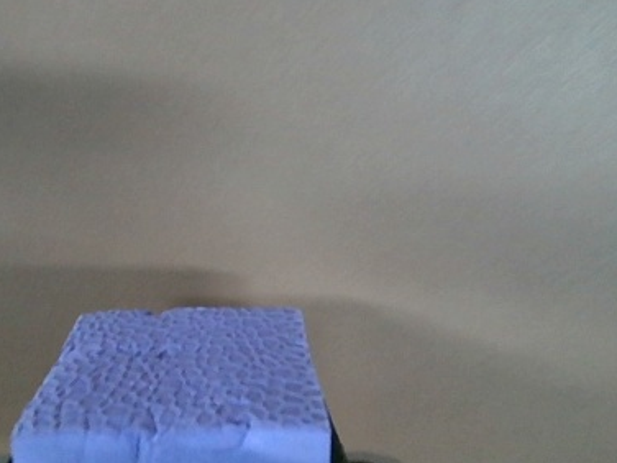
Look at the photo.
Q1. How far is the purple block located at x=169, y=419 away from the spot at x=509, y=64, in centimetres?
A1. 14.4 cm.

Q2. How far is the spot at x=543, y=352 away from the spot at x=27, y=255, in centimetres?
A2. 17.3 cm.

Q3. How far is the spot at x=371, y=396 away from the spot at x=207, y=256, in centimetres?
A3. 7.3 cm.

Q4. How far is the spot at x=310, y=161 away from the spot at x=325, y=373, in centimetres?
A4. 7.2 cm.

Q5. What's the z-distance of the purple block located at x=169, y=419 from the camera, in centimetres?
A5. 11.8 cm.

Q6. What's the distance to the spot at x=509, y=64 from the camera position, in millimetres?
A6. 195 mm.

